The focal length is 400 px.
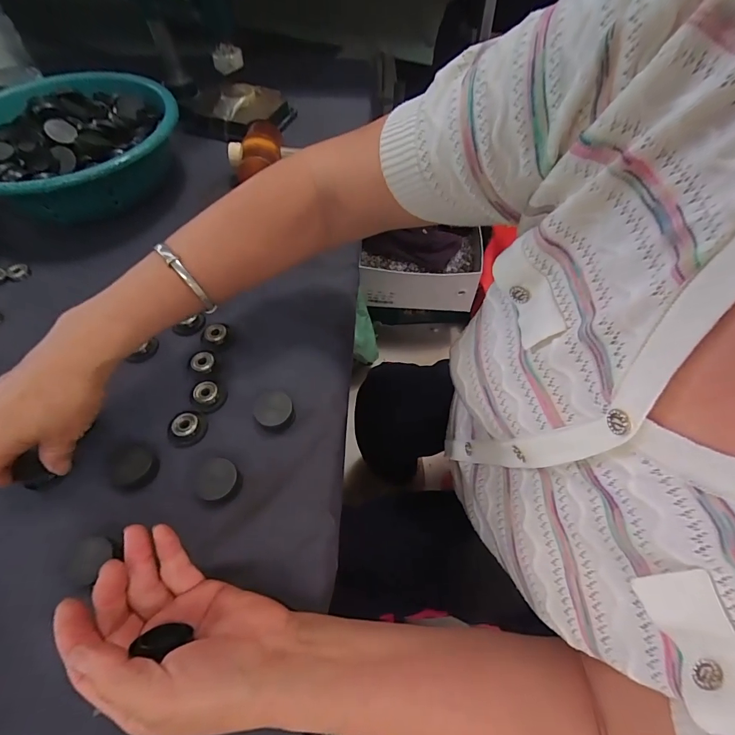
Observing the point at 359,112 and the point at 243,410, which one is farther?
the point at 359,112

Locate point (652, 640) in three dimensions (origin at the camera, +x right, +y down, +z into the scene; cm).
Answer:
(14.1, 13.6, 19.7)

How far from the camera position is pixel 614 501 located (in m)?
0.21

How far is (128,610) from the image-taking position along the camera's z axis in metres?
0.24

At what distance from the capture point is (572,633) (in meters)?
0.24

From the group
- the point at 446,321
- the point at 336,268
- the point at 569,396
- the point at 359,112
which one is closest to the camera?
the point at 569,396

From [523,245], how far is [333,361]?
0.682ft

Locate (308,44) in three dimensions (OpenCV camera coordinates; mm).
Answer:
(-118, -643, 790)

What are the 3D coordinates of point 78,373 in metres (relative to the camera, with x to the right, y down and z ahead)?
(-0.191, 0.004, 0.263)

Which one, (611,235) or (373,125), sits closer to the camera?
(611,235)

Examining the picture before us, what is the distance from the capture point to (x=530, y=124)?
19.9 centimetres

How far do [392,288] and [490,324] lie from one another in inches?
24.29

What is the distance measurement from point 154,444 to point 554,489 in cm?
31.1

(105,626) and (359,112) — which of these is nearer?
(105,626)

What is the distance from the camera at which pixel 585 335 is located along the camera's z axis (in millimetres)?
200

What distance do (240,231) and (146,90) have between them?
0.42 m

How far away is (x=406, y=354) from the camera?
3.304 feet

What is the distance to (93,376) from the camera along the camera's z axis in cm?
26.8

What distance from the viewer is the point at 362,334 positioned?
34.33 inches

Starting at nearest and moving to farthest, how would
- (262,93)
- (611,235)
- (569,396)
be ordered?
(611,235) → (569,396) → (262,93)

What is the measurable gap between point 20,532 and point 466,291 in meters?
0.82

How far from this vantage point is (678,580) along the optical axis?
178 mm
